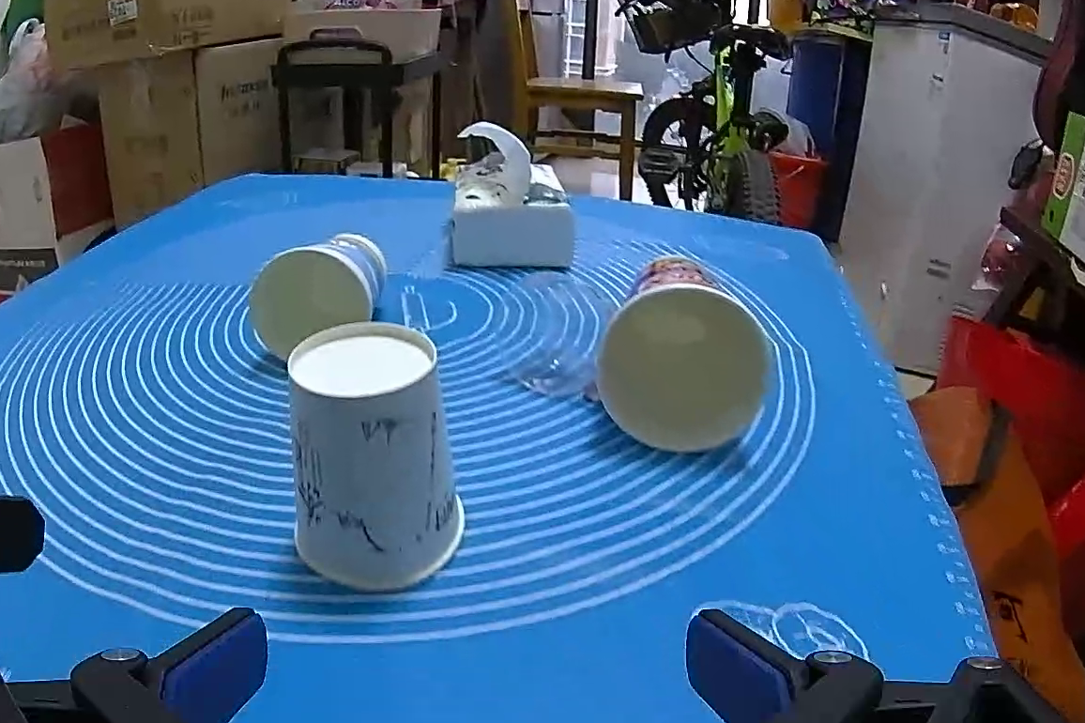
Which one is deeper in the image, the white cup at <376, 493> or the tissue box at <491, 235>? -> I'd go with the tissue box.
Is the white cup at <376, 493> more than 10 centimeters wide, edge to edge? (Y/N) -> N.
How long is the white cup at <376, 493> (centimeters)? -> around 9 centimeters
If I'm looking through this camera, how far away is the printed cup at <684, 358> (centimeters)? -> It's about 30 centimeters away.
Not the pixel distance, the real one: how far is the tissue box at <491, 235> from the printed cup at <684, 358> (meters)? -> roughly 0.24 meters
